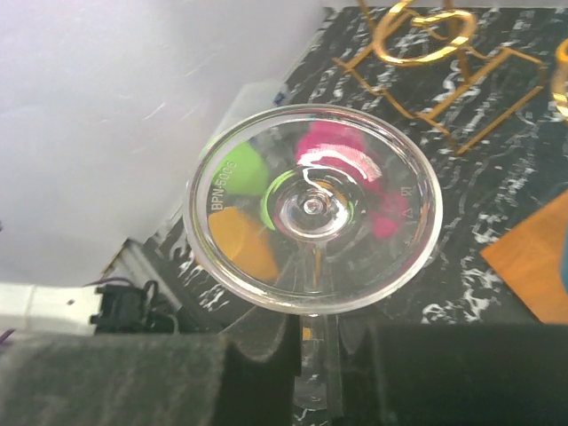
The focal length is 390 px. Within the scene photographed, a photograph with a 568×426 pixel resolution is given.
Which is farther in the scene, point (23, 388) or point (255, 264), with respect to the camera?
point (255, 264)

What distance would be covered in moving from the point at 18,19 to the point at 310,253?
78.7 cm

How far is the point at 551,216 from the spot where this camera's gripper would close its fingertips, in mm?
376

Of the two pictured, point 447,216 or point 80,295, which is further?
point 80,295

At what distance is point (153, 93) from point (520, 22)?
2.280 ft

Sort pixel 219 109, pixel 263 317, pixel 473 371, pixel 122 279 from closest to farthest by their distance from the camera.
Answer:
pixel 473 371
pixel 263 317
pixel 122 279
pixel 219 109

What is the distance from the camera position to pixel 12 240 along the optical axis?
0.785 metres

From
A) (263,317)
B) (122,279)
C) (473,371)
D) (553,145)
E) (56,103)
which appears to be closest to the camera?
(473,371)

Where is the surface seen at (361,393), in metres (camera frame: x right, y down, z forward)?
(0.009, 0.021, 0.044)

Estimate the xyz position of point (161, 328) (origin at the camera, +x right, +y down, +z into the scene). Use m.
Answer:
(-0.195, 0.186, 0.634)

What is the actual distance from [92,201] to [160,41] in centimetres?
35.8

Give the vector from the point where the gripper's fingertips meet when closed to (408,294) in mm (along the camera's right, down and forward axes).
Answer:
(146, 82, 324)

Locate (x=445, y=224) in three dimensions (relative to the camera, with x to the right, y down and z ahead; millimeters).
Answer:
(212, 16, 488)

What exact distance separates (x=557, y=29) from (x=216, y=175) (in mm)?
650

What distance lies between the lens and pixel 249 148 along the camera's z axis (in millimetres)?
116

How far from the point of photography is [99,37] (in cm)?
74.0

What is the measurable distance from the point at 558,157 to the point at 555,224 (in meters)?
0.105

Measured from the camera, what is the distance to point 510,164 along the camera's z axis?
18.66 inches

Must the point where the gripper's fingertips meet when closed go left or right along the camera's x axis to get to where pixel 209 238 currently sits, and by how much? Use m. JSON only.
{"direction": "left", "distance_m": 0.031}

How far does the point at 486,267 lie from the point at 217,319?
1.380 feet

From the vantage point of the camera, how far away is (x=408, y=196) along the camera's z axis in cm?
10.6

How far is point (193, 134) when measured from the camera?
913mm

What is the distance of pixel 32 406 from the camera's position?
3.2cm

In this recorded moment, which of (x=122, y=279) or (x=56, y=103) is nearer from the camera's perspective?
(x=56, y=103)

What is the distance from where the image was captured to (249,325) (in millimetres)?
85

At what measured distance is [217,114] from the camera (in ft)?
3.046

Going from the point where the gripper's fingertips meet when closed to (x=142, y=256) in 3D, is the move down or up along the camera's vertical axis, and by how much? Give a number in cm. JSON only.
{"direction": "down", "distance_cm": 7.4}
